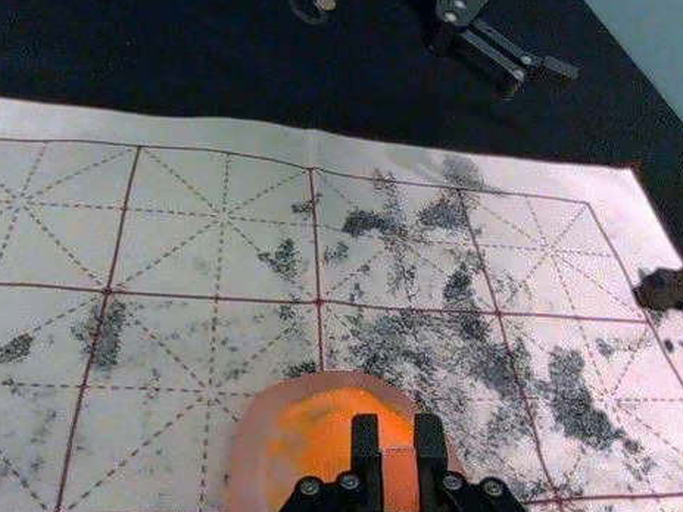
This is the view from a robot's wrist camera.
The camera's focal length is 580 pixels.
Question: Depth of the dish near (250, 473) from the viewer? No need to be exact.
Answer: About 22 centimetres.

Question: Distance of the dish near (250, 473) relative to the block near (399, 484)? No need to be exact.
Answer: ~9 centimetres

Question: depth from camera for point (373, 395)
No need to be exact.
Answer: Estimated at 25 centimetres.

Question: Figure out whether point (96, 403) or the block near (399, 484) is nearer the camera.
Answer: The block near (399, 484) is in front.

